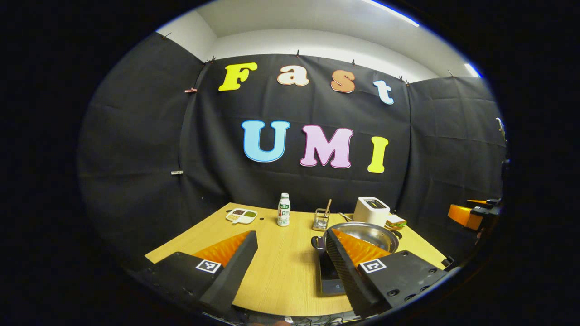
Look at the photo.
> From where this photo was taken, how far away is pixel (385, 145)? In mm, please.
It's about 922 mm away.
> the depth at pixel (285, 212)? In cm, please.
The depth is 70.1 cm.
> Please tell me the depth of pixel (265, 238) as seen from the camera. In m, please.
I'd estimate 0.577 m.
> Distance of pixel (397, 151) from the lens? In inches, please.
About 36.0 in from the camera.
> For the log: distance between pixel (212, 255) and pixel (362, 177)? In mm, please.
It comes to 1044 mm.
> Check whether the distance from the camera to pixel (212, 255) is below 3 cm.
no
